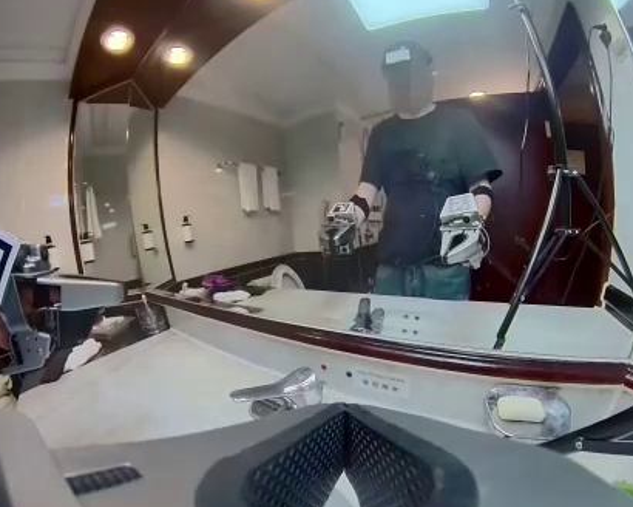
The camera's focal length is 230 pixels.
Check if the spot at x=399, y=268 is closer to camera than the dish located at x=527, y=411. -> no
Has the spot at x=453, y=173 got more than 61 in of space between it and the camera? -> no
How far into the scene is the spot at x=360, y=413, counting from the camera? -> approx. 0.086 m
